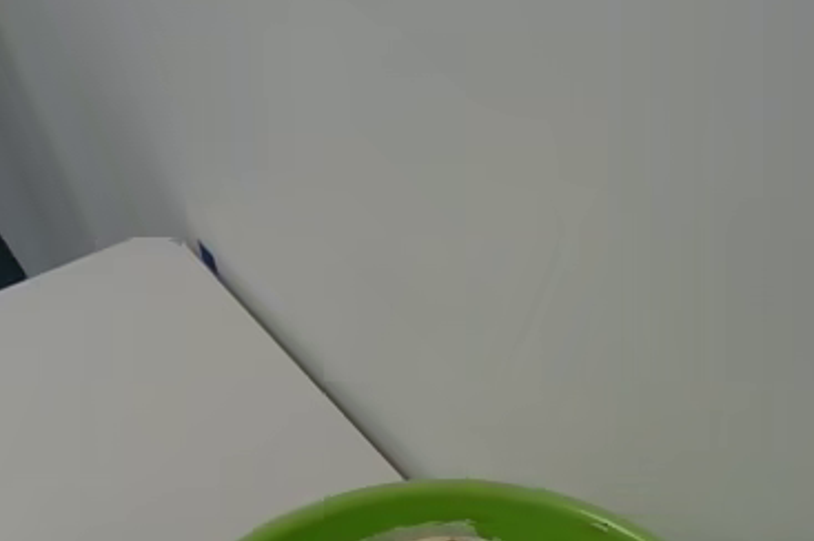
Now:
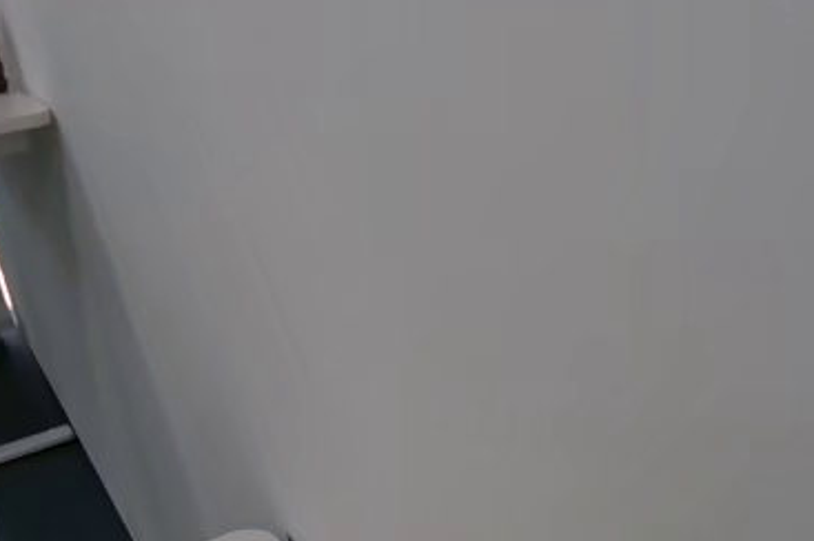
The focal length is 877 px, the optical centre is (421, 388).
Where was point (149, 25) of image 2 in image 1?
out of view
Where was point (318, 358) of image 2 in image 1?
out of view
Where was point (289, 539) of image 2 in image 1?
[201, 248]
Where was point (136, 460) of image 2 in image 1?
[12, 171]
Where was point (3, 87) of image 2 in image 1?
out of view
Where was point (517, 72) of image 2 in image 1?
out of view
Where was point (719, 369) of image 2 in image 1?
out of view
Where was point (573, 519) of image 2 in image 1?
[636, 174]
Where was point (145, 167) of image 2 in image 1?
out of view
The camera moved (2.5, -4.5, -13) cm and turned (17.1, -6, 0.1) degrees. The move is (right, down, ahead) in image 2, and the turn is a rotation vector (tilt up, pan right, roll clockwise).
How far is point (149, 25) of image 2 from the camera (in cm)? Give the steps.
In image 1: out of view, so can't triangulate
Estimated depth ≈ 71.4 cm
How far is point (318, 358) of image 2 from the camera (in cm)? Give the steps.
In image 1: out of view, so can't triangulate
Estimated depth ≈ 61.4 cm
